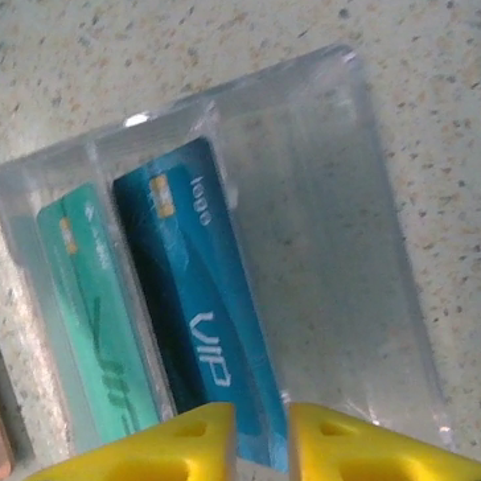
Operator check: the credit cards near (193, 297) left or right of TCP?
left

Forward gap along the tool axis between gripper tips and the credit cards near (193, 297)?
4.6 centimetres

